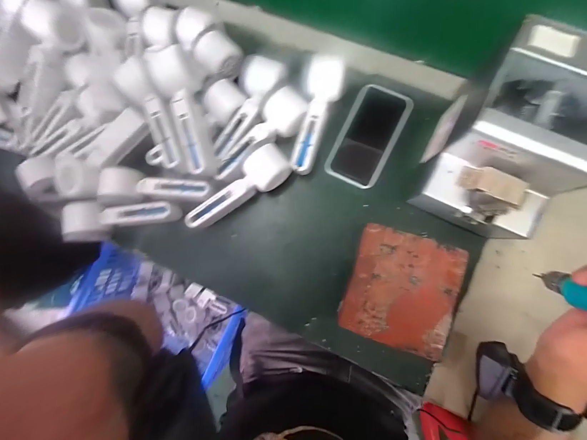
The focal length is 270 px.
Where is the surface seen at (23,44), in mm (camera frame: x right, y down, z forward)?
(-419, -272, 416)

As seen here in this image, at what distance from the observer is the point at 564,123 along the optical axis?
12.08 inches

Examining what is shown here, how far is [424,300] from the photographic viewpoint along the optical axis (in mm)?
341

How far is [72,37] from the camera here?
39.7 centimetres

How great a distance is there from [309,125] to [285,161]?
6.0 centimetres

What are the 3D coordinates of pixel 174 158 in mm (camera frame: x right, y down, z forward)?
(-157, -81, 353)

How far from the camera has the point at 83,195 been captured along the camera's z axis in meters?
0.405

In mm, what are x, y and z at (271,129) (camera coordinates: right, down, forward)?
(-32, -132, 389)

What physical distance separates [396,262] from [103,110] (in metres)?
0.482

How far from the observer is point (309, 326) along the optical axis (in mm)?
397

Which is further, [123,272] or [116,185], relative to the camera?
[123,272]

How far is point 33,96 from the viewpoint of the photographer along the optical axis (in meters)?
0.402

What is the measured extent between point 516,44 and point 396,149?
16.4 centimetres

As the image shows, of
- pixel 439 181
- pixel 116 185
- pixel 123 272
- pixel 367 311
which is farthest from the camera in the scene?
pixel 123 272

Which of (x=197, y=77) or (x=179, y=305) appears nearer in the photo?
(x=197, y=77)

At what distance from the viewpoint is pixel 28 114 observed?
412mm

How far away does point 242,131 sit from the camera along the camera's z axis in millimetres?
391

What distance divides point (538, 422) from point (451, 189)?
0.253m

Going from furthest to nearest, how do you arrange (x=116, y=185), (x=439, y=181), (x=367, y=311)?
(x=116, y=185), (x=367, y=311), (x=439, y=181)

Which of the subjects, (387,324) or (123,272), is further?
(123,272)

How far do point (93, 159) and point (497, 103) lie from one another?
0.566m

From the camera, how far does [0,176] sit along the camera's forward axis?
1.544ft

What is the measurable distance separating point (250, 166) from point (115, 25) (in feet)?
1.061
